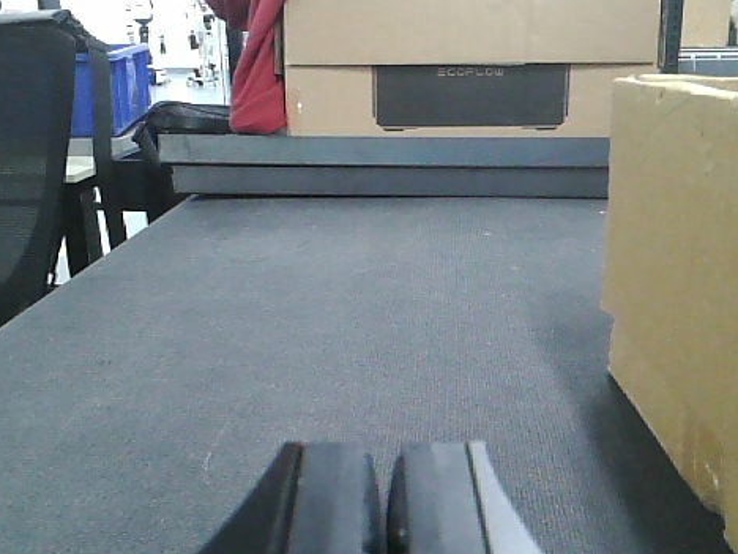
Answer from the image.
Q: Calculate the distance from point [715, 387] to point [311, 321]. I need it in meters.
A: 0.329 meters
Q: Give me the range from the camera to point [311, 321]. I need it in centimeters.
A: 60.7 centimeters
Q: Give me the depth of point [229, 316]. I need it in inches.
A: 24.3 inches
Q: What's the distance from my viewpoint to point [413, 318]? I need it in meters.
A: 0.608 meters
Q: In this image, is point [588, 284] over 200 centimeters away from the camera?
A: no
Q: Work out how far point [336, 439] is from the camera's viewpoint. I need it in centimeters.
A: 43.9 centimeters
